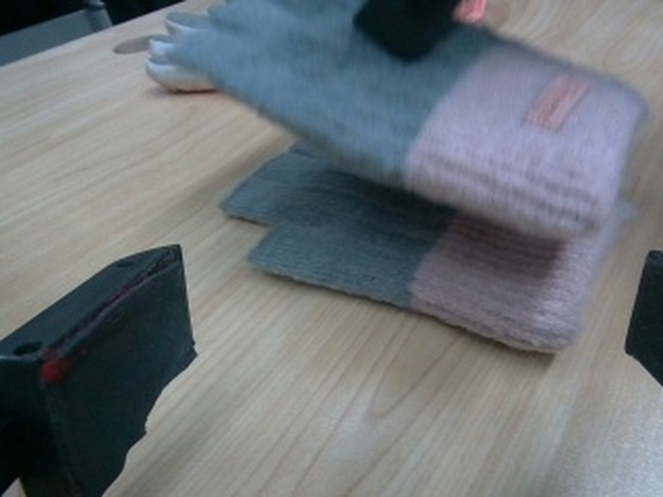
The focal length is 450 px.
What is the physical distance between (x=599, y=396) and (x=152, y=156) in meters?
0.249

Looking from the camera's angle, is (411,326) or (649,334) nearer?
(649,334)

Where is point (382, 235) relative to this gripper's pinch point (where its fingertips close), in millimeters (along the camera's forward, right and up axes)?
(59, 1, 13)

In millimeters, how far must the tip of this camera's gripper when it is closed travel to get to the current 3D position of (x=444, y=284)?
41

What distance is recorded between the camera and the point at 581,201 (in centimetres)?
11.3

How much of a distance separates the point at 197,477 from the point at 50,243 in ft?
0.475

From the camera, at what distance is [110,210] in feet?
0.753

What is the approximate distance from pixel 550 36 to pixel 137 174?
30.5cm

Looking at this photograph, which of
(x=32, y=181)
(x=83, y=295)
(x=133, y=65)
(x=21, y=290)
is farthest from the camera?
(x=133, y=65)

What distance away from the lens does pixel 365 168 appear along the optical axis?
0.135m

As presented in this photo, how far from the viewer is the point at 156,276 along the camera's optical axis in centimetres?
8.2

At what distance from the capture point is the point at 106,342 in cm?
6.9

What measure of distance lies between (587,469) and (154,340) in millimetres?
109

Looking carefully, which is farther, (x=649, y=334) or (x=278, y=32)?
(x=278, y=32)

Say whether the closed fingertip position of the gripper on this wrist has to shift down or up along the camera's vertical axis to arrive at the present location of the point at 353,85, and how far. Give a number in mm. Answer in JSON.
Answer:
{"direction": "up", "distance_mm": 59}

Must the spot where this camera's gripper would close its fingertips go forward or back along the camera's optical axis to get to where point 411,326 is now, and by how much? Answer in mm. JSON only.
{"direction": "forward", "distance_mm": 39}

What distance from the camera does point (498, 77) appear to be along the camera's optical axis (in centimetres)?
13.7

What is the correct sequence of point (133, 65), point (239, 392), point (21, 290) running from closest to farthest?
point (239, 392)
point (21, 290)
point (133, 65)

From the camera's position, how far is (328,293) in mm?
168

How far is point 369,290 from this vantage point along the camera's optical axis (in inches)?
6.18

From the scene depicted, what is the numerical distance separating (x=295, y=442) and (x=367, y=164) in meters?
0.083

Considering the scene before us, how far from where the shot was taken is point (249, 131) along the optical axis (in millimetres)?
273

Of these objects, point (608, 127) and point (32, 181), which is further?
point (32, 181)

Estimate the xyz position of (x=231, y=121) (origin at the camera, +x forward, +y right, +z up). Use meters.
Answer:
(0.287, -0.062, 0.080)

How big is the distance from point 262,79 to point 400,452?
12.3 centimetres

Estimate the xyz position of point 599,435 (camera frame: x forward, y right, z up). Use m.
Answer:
(0.115, 0.072, -0.051)

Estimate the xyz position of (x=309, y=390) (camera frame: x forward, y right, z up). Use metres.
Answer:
(0.140, -0.006, -0.044)
